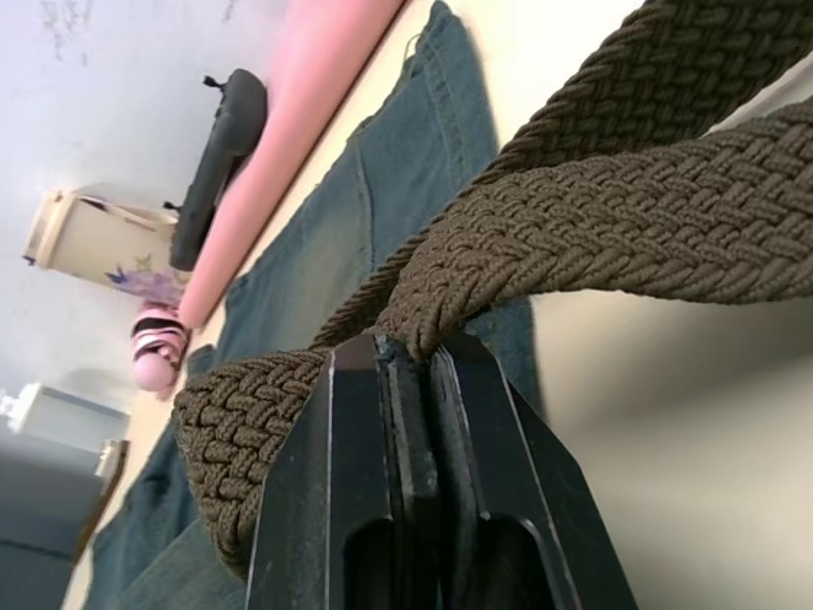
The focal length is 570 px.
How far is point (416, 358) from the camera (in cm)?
8.2
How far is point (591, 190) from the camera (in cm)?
8.0
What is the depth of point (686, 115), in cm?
11.1
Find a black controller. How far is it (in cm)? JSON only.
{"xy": [219, 123], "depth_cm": 48.7}
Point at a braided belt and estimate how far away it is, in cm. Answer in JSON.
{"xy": [668, 218], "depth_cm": 7.4}
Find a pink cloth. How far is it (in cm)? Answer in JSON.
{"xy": [305, 102], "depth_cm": 44.7}
